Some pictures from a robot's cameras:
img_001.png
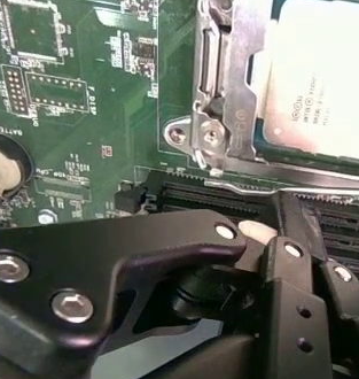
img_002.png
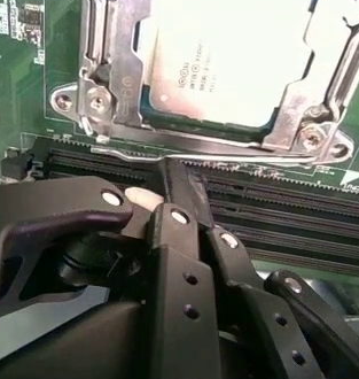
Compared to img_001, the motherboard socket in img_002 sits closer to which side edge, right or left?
left
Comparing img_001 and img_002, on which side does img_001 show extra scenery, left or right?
left
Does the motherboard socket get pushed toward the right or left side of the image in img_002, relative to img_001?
left
